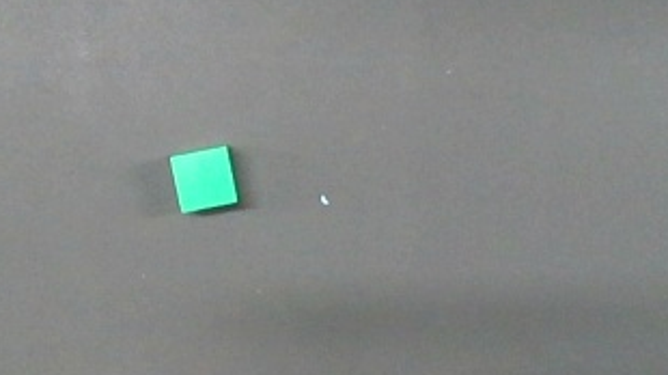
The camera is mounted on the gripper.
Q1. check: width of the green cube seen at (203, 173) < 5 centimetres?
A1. Yes.

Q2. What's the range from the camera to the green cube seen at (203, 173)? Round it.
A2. Around 21 inches.

